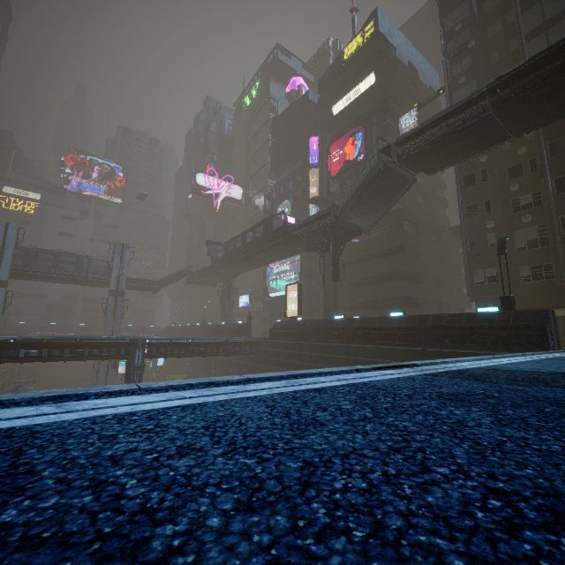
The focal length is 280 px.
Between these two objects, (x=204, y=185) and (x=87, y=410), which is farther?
(x=204, y=185)

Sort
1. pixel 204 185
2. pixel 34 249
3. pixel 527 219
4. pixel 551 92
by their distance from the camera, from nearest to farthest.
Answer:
pixel 551 92 → pixel 527 219 → pixel 34 249 → pixel 204 185

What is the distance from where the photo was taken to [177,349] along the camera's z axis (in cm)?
2784

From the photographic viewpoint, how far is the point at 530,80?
50.8ft

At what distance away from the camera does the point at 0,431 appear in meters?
1.61

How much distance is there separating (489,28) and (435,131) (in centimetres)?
1902

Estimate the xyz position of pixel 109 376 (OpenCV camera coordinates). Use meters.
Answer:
(-26.79, 14.52, 43.62)

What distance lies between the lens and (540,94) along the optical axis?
625 inches

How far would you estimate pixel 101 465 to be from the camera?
1.22 m

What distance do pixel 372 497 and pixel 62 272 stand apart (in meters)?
53.9

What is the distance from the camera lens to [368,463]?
129 centimetres

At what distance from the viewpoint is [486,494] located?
1.04 m

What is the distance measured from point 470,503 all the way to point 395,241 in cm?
3400

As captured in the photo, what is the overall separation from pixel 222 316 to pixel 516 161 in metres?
43.0

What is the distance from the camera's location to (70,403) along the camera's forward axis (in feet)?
7.32

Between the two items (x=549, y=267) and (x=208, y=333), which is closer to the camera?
(x=549, y=267)

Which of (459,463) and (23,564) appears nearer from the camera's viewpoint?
(23,564)

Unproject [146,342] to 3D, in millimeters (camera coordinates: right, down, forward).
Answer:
(-13911, 6117, 29000)

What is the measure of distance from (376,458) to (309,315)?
4365 centimetres

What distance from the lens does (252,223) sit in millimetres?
72000

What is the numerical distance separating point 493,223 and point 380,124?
20287mm

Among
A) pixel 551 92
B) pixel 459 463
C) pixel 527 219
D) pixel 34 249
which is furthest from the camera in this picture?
pixel 34 249

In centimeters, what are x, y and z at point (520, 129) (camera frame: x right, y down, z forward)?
(1566, -1008, 1859)
